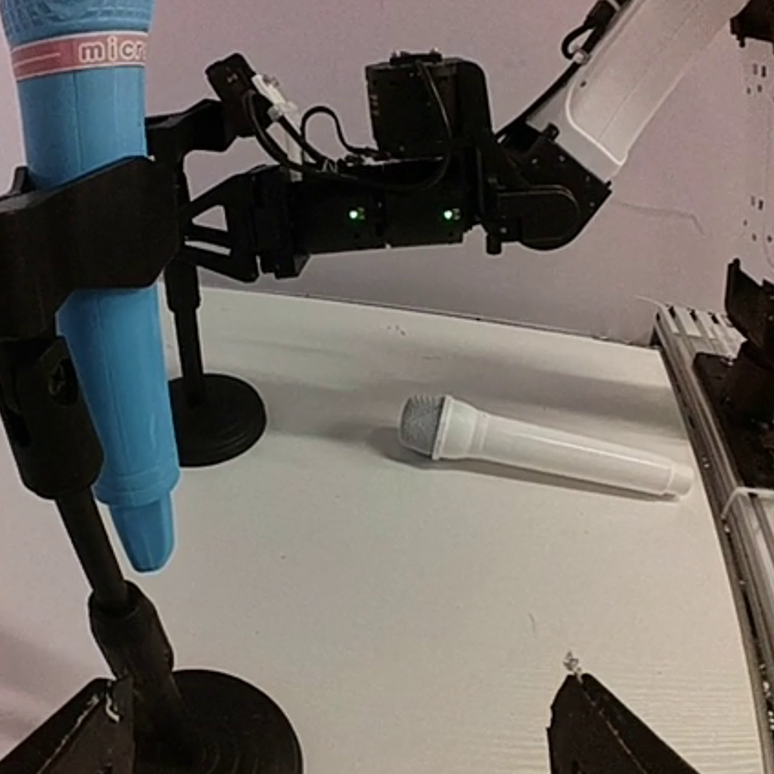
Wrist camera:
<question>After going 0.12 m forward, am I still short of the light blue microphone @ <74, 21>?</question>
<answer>nope</answer>
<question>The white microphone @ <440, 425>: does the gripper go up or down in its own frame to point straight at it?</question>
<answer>Down.</answer>
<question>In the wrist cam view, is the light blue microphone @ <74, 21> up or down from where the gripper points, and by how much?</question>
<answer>0.117 m up.</answer>
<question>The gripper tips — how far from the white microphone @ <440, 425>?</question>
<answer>Approximately 0.366 m.</answer>
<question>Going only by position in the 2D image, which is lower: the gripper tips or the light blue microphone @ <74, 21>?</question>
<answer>The gripper tips.</answer>
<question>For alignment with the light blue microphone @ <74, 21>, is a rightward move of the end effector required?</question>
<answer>nope</answer>
